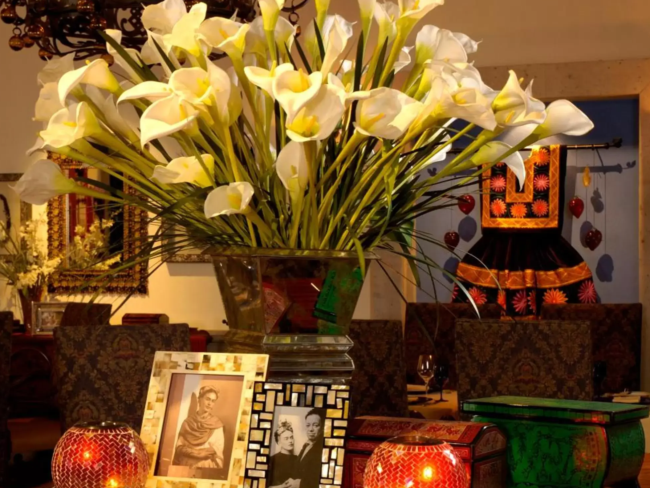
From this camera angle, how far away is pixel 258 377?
1487mm

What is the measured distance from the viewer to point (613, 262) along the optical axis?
8.80 m

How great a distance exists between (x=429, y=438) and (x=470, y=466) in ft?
0.28

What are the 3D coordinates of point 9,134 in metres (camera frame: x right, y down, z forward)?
(-2.28, -0.79, 7.40)

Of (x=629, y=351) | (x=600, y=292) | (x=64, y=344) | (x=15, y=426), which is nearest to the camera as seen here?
(x=64, y=344)

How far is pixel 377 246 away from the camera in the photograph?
5.25 ft

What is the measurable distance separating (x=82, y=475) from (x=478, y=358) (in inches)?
109

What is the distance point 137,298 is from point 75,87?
19.2 ft

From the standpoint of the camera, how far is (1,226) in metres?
6.96

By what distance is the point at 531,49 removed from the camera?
6.96 m

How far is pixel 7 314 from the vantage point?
466 centimetres

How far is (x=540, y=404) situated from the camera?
1566 millimetres

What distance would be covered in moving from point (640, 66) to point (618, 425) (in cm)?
571

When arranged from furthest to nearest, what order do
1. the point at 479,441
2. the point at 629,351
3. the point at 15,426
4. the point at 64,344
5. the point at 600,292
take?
the point at 600,292, the point at 629,351, the point at 15,426, the point at 64,344, the point at 479,441

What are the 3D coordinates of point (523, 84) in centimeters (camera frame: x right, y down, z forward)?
(131, -105, 684)

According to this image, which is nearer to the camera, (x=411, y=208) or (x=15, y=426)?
(x=411, y=208)

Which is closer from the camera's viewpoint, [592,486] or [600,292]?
[592,486]

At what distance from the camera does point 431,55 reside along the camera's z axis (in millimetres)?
1542

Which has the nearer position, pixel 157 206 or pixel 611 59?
pixel 157 206

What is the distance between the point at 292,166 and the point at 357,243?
14 centimetres

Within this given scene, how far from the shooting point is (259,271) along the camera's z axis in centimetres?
150

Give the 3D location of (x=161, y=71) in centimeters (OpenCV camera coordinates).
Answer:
(-79, -83, 494)

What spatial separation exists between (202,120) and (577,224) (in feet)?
25.3
